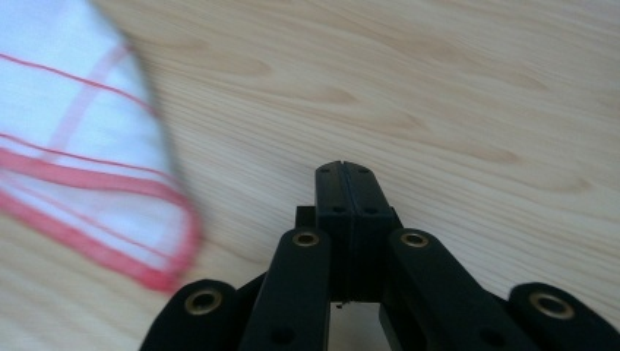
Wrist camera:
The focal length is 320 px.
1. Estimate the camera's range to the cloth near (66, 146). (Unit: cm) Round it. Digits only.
14
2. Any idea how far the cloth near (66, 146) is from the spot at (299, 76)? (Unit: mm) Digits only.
116
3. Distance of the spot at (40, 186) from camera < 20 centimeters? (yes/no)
Yes
